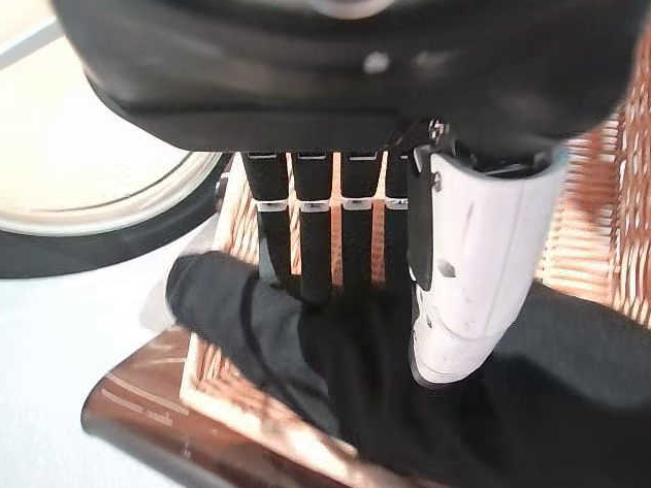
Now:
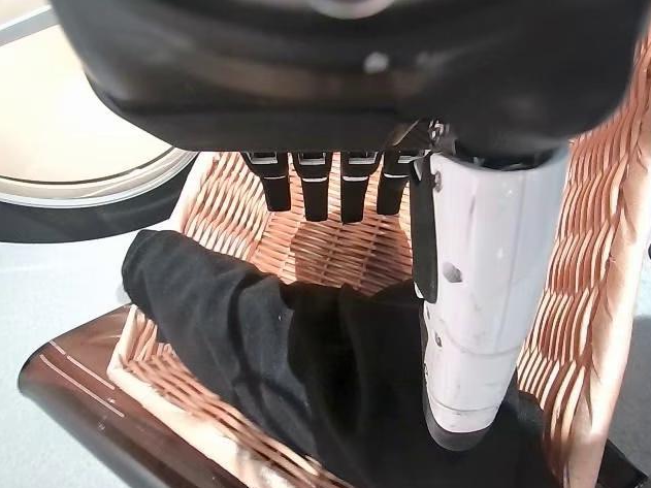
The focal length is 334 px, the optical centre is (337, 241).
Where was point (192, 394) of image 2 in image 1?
[274, 405]
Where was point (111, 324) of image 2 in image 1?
[169, 346]
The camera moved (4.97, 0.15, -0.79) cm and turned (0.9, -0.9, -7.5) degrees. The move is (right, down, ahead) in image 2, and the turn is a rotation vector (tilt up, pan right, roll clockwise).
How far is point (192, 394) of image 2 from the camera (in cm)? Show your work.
Same point in image 1: (274, 405)
Lens distortion: small
Without the rotation = (274, 405) rotated by (-0.9, 0.9, 7.5) degrees = (258, 402)
Shift in x = 258 - 192 = 66 px
Pixels from centre = 258 - 337 = -79 px
Depth = (focal length * move right - pixels from centre * move ahead) / shift = (334 * 4.97 - (-79) * (-0.79)) / 66 = (1659.98 - 62.41) / 66 = 1597.57 / 66 = 24.2 cm
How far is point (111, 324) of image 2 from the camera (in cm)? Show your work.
Same point in image 1: (169, 346)
Lens distortion: small
Without the rotation = (169, 346) rotated by (-0.9, 0.9, 7.5) degrees = (162, 328)
Shift in x = 162 - 111 = 51 px
Pixels from centre = 162 - 337 = -175 px
Depth = (focal length * move right - pixels from centre * move ahead) / shift = (334 * 4.97 - (-175) * (-0.79)) / 51 = (1659.98 - 138.25) / 51 = 1521.73 / 51 = 29.8 cm
